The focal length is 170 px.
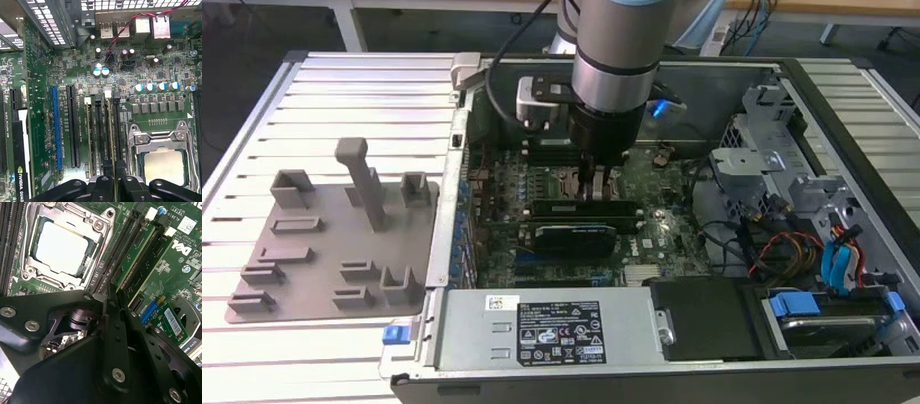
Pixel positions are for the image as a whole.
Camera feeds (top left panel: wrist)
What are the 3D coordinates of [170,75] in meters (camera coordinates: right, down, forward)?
(0.081, -0.030, 0.193)

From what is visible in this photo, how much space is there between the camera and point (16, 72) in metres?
0.189

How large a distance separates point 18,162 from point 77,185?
0.048 metres

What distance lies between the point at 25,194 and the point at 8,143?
0.087 m

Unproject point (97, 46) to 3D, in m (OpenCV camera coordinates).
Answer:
(-0.004, -0.062, 0.192)

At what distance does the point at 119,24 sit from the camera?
0.175 meters

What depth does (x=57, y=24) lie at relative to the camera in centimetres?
13.8

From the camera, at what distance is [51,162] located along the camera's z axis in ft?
0.510

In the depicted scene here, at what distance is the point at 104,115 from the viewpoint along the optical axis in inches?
7.38

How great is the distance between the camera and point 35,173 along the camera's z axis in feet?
0.390

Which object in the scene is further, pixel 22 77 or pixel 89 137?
pixel 89 137

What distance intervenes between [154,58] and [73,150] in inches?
5.26

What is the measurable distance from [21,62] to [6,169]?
121mm

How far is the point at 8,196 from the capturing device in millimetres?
182

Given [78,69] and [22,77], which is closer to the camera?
[22,77]

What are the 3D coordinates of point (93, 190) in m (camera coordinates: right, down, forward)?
(-0.004, 0.052, 0.096)

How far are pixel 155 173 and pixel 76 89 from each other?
129 millimetres

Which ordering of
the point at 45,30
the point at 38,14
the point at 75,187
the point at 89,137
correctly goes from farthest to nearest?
1. the point at 89,137
2. the point at 45,30
3. the point at 38,14
4. the point at 75,187

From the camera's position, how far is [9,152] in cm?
18.4

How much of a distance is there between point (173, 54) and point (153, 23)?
0.050m

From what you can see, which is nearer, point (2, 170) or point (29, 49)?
point (29, 49)

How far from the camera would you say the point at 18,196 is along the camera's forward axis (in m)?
0.116

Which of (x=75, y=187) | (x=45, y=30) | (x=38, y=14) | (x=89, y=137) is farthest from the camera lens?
(x=89, y=137)
